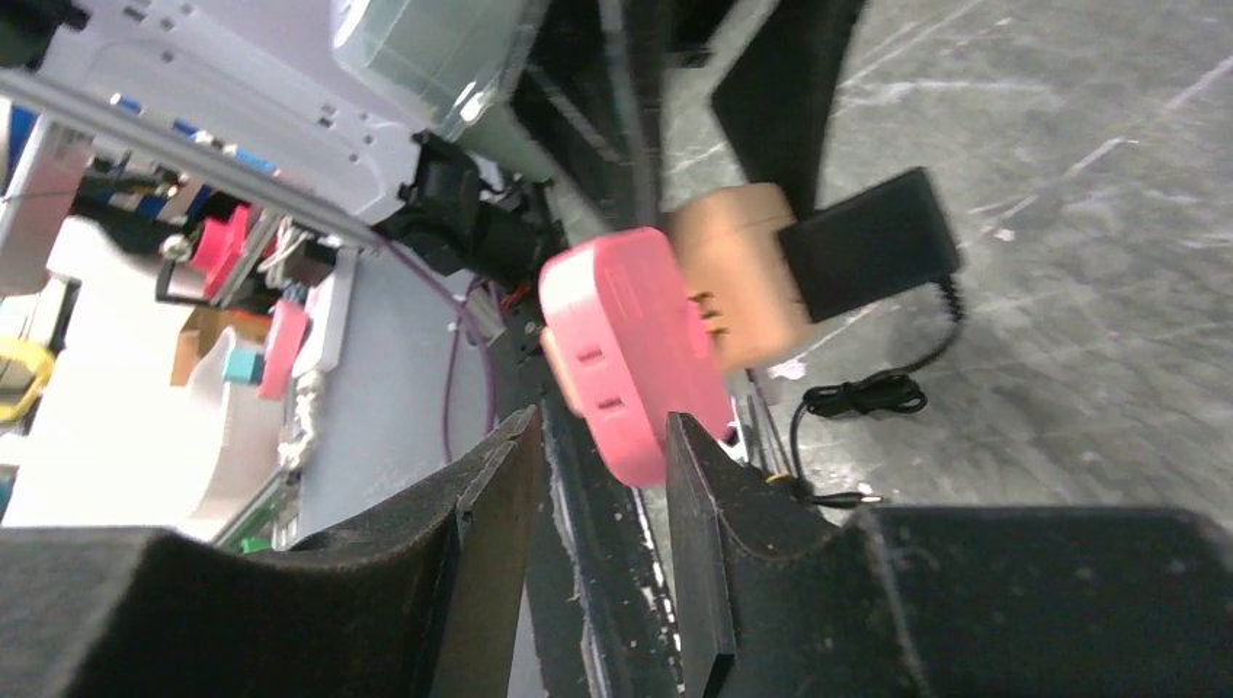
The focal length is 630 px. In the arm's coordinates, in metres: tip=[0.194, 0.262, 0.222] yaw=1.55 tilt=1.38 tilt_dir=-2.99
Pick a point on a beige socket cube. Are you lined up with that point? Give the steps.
Beige socket cube: pixel (726, 226)
Going straight down, the gripper lands at: (638, 437)
Gap right in the picture ~ 0.013 m
Gap up in the picture ~ 0.072 m
Picture right, in the arm's axes = (cos(yaw), sin(yaw)) = (cos(1.55), sin(1.55)) = (0.021, 1.000)
Picture up, in the arm's axes = (-sin(yaw), cos(yaw)) = (-1.000, 0.021)
Move = gap right * picture right + gap up * picture up = 0.013 * (0.021, 1.000) + 0.072 * (-1.000, 0.021) = (-0.072, 0.015) m
New position = tip + move = (0.194, 0.262) + (-0.072, 0.015) = (0.122, 0.277) m
Length of the move = sqrt((-0.072)**2 + 0.015**2) = 0.074 m
Lined up (within 0.02 m)? 0.074 >= 0.02, so no
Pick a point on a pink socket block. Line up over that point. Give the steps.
Pink socket block: pixel (627, 348)
Going straight down, the gripper lands at: (638, 437)
Gap right in the picture ~ 0.004 m
Gap up in the picture ~ 0.020 m
Picture right, in the arm's axes = (cos(yaw), sin(yaw)) = (cos(1.55), sin(1.55)) = (0.021, 1.000)
Picture up, in the arm's axes = (-sin(yaw), cos(yaw)) = (-1.000, 0.021)
Move = gap right * picture right + gap up * picture up = 0.004 * (0.021, 1.000) + 0.020 * (-1.000, 0.021) = (-0.020, 0.004) m
New position = tip + move = (0.194, 0.262) + (-0.020, 0.004) = (0.174, 0.266) m
Length of the move = sqrt((-0.020)**2 + 0.004**2) = 0.02040 m
Lined up before the move (within 0.02 m)? 0.02040 >= 0.02, so no
